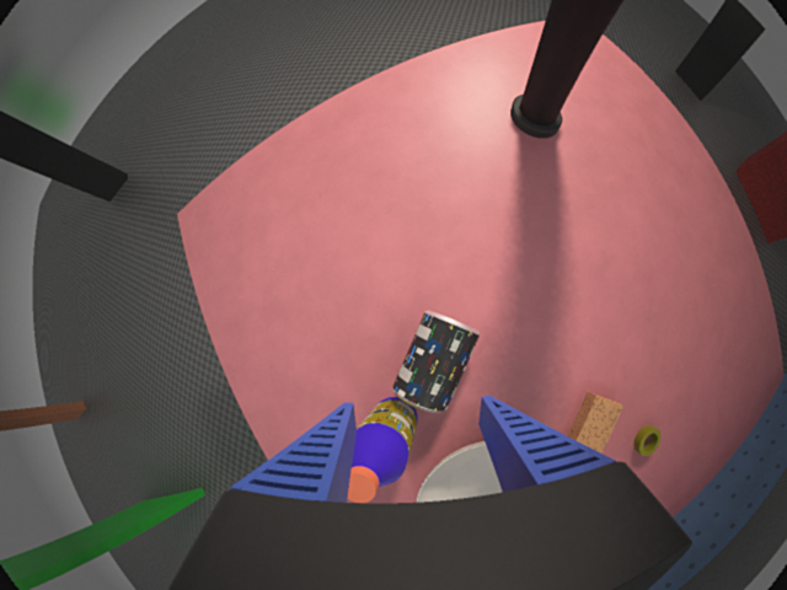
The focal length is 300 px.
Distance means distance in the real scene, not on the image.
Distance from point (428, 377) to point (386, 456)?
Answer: about 10.7 centimetres
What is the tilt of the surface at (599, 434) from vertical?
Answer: about 90°
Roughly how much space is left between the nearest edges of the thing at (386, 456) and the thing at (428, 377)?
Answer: about 1.6 centimetres
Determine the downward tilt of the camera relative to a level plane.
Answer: about 79°
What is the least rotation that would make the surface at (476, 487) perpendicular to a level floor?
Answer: about 90°
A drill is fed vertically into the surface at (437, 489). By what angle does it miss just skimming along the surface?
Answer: about 50°
